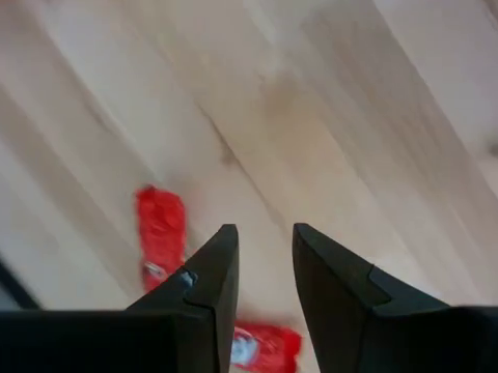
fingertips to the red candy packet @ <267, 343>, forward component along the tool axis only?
0.047 m.

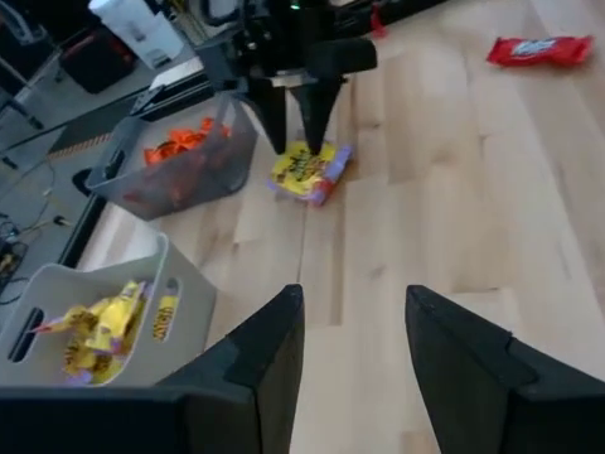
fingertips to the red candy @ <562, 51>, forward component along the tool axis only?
0.306 m.

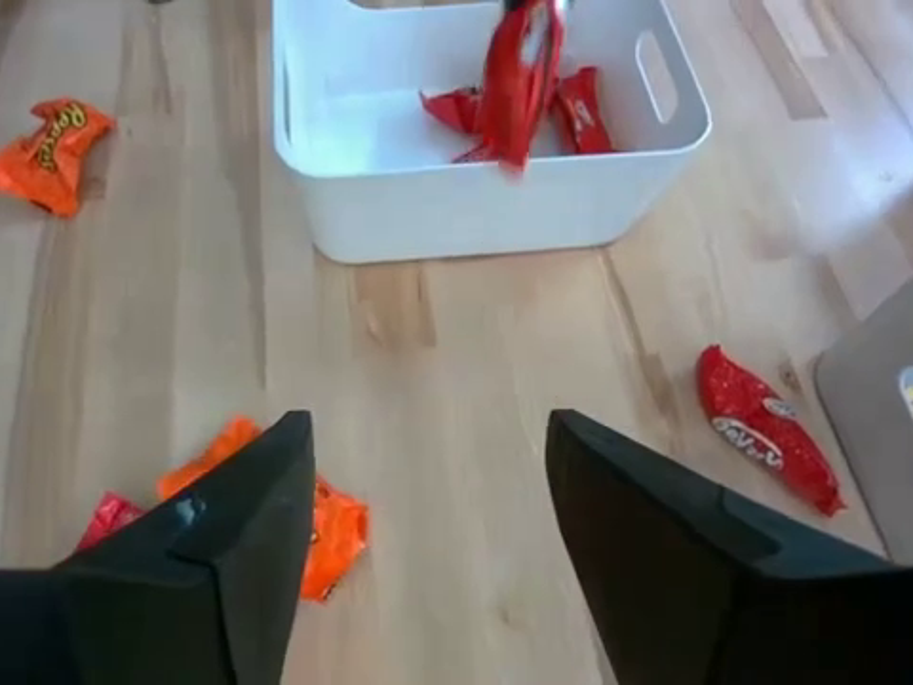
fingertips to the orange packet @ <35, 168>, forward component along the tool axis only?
0.254 m.

